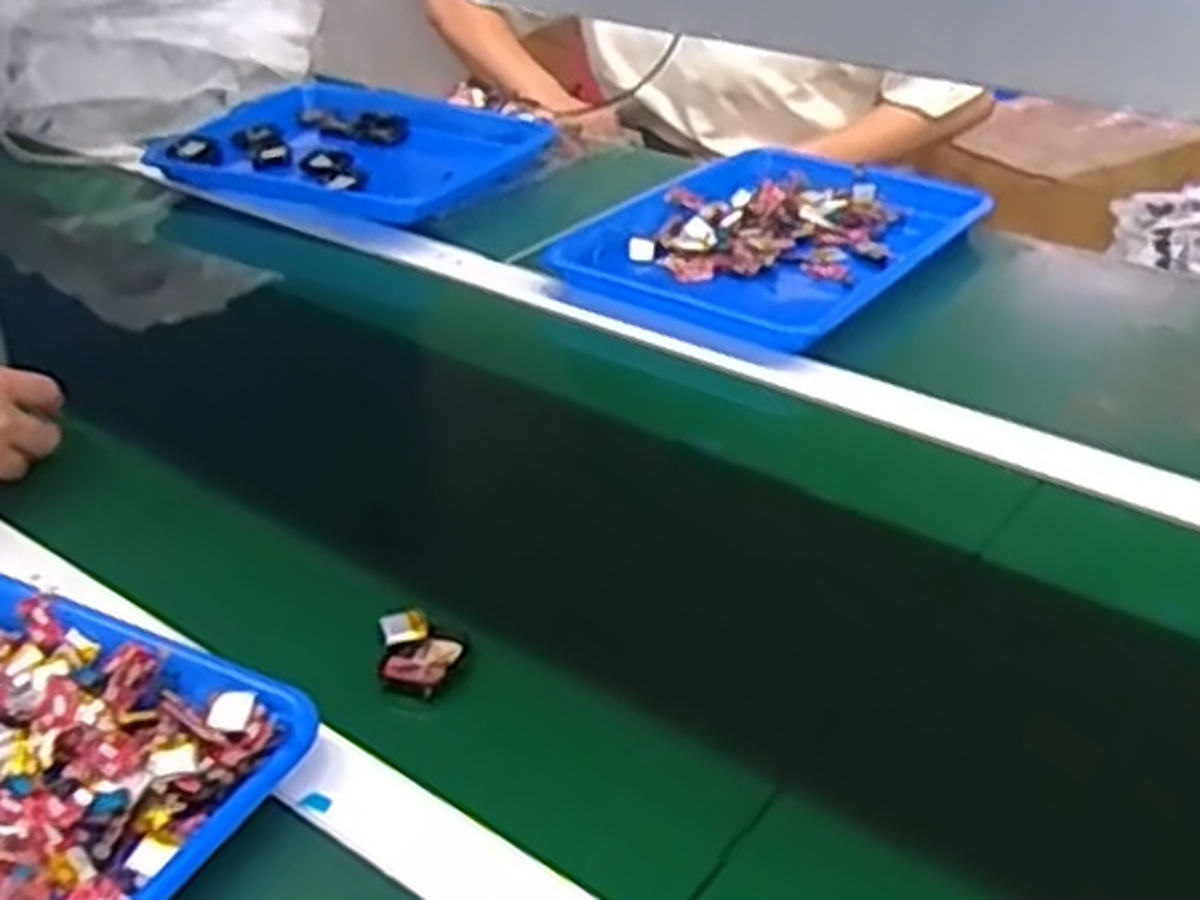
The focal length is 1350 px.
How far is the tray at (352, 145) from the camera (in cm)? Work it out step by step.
Edge pixels: (145, 163), (556, 132)
True size: about 39.7 cm
Size in pixels = sqrt((556 - 145)^2 + (163 - 132)^2) = 412 px
Distance = focal length * true size / size in pixels = 1350 * 39.7 / 412 = 130.1 cm
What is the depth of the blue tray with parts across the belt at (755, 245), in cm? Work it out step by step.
Edge pixels: (539, 262), (990, 201)
True size: about 37.4 cm
Size in pixels = sqrt((990 - 539)^2 + (262 - 201)^2) = 455 px
Distance = focal length * true size / size in pixels = 1350 * 37.4 / 455 = 111.0 cm
